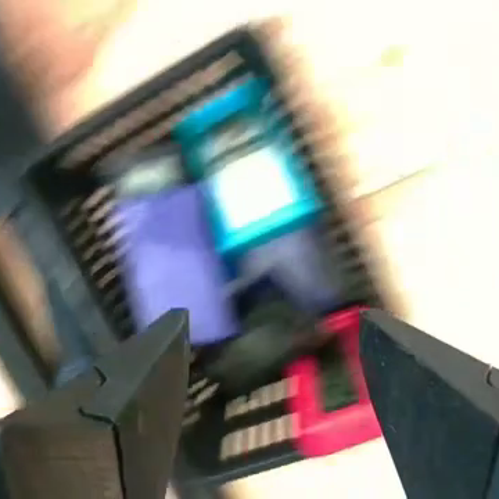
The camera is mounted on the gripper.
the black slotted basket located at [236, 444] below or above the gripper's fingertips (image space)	below
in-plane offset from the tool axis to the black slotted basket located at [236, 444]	left 1 cm and down 9 cm
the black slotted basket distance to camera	19 cm
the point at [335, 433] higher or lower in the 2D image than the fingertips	lower
